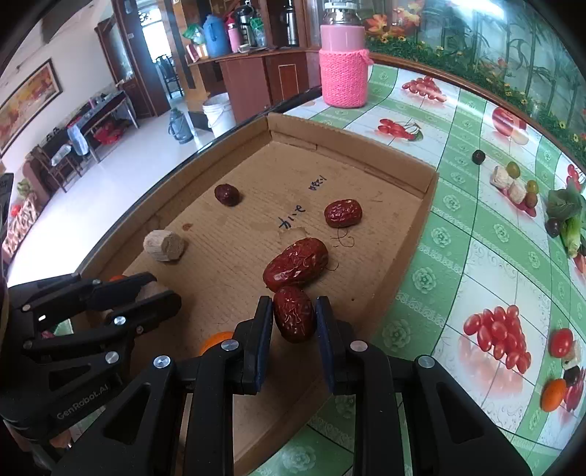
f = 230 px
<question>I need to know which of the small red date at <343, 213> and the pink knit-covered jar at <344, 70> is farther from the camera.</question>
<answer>Farther: the pink knit-covered jar</answer>
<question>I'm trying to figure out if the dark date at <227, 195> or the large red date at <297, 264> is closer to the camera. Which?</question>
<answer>Closer: the large red date</answer>
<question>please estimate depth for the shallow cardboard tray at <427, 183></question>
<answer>Roughly 16.7 cm.</answer>
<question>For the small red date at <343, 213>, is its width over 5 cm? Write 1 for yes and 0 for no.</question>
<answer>0</answer>
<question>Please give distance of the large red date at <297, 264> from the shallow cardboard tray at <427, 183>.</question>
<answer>About 13.8 cm.</answer>
